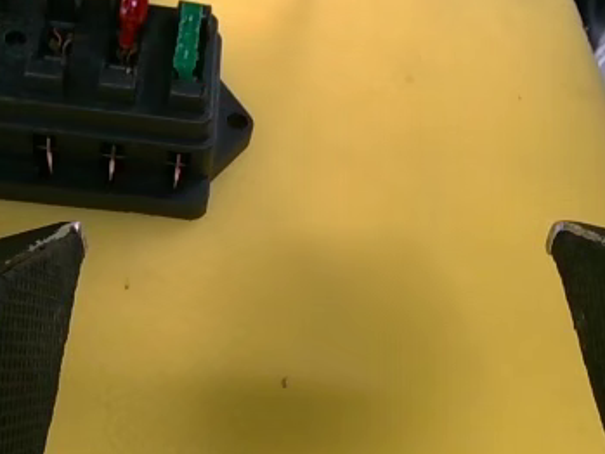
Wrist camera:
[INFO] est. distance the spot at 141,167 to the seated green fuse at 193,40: 0.032 m.
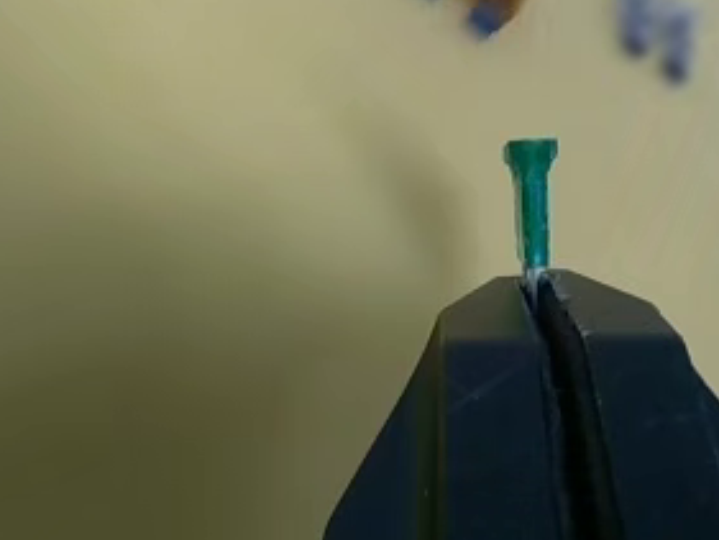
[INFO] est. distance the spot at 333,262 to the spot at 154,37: 0.034 m.
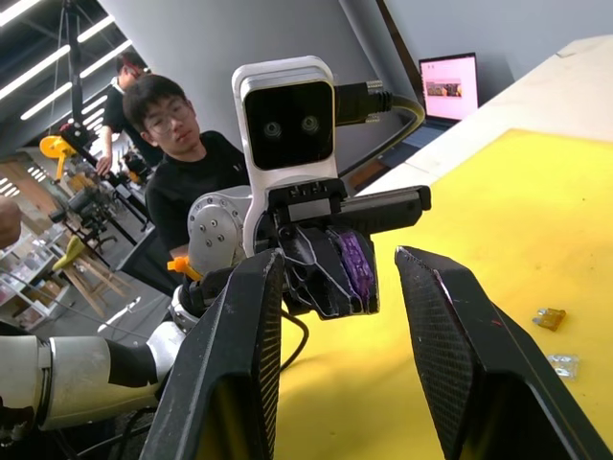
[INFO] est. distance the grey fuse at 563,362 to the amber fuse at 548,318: 0.040 m.
